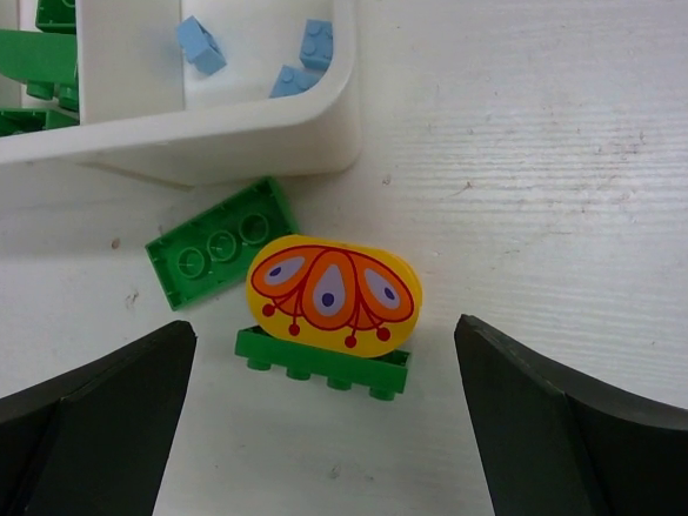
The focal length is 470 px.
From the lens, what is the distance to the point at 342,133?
0.443 ft

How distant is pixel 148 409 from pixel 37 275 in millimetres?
152

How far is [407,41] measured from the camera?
19.2 centimetres

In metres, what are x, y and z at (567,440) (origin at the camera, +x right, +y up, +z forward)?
(0.037, -0.030, 0.076)

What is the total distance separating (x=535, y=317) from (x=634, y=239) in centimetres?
4.7

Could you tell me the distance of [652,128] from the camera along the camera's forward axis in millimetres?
174

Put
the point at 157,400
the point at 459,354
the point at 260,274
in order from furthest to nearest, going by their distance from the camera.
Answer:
1. the point at 260,274
2. the point at 459,354
3. the point at 157,400

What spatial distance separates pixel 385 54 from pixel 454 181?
2.38 inches

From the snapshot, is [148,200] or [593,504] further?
[148,200]

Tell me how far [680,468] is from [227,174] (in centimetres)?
16.1

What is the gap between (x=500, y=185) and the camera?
184 mm

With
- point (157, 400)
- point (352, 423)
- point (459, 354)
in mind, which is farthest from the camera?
point (352, 423)

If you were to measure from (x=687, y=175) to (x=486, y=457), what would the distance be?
132 mm

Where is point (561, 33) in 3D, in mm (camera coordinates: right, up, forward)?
(84, 87, 181)

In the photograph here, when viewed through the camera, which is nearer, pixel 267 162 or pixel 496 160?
pixel 267 162

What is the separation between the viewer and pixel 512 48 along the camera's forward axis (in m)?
0.184

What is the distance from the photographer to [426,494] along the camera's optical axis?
18.6 cm

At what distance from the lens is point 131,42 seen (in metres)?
0.166

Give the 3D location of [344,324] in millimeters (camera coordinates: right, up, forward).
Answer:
(0, -23, 162)

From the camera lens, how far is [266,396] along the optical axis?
19.9 centimetres

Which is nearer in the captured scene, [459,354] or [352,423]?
[459,354]

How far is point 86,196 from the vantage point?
21.5 cm

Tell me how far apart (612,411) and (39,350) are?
0.799 ft
